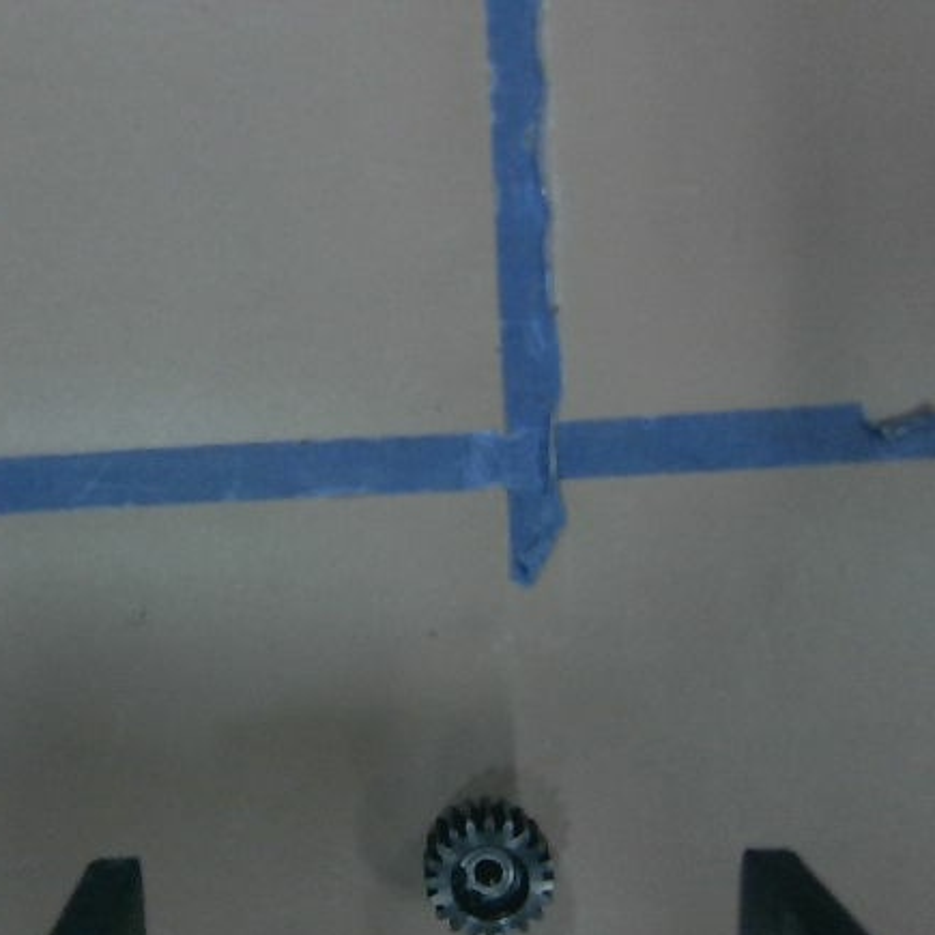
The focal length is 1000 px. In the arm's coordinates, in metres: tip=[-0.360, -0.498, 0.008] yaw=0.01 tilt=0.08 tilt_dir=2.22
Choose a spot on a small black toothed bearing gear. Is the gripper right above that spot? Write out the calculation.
Small black toothed bearing gear: at (488, 865)
Where the gripper would land: (434, 848)
Offset right in the picture ≈ 0.009 m
Offset up in the picture ≈ -0.003 m
Picture right, in the arm's axes = (cos(yaw), sin(yaw)) = (cos(0.01), sin(0.01)) = (1.000, 0.010)
Picture up, in the arm's axes = (-sin(yaw), cos(yaw)) = (-0.010, 1.000)
Move = offset right × picture right + offset up × picture up = 0.009 × (1.000, 0.010) + (-0.003) × (-0.010, 1.000) = (0.009, -0.003) m
Target = tip + move = (-0.360, -0.498) + (0.009, -0.003) = (-0.351, -0.501) m
Length of the move = √(0.009² + (-0.003)²) = 0.009 m
Lined up (within 0.02 m)? 0.009 < 0.02, so yes
